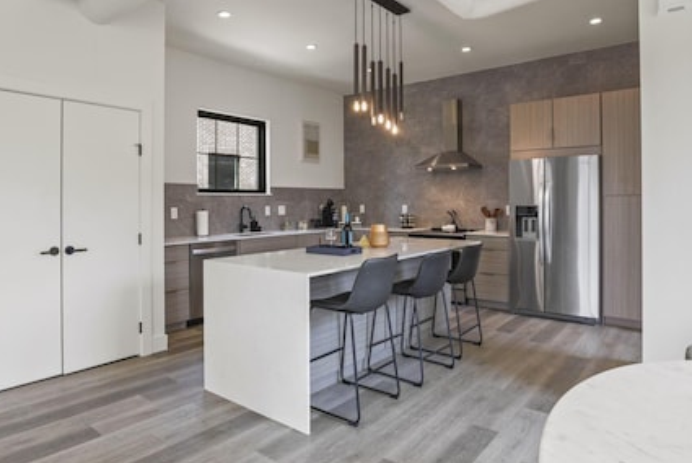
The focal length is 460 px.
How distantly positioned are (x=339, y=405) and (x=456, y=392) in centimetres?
82

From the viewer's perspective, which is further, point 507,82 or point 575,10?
point 507,82

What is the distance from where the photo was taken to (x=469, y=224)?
251 inches

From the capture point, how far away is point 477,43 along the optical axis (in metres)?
5.10

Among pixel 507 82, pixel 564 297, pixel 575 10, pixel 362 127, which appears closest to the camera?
pixel 575 10

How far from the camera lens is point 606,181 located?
4853 mm

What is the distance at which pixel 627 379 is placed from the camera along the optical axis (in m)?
1.34

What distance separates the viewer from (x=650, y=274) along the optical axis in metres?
2.80

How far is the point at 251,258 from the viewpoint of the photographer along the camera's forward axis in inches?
124

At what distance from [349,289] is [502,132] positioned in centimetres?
395

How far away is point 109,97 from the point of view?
11.6 feet

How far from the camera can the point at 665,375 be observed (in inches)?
54.0

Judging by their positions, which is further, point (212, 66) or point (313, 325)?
point (212, 66)

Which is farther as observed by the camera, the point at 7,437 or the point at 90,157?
the point at 90,157

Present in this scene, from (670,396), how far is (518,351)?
3000mm

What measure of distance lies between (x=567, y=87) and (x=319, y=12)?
3.21 m

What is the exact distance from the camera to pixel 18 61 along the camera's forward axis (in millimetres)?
3035

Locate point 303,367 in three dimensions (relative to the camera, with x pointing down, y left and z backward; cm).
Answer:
(74, 24, -256)

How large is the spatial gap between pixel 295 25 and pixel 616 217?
146 inches

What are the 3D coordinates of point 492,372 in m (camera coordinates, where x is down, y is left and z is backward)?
(1.05, -1.09, -3.58)

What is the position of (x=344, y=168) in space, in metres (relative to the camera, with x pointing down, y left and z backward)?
(-1.03, 0.04, -7.55)

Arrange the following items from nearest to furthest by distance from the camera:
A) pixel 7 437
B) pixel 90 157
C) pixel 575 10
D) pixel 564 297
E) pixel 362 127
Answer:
pixel 7 437
pixel 90 157
pixel 575 10
pixel 564 297
pixel 362 127

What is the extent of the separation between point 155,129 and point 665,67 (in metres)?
3.61
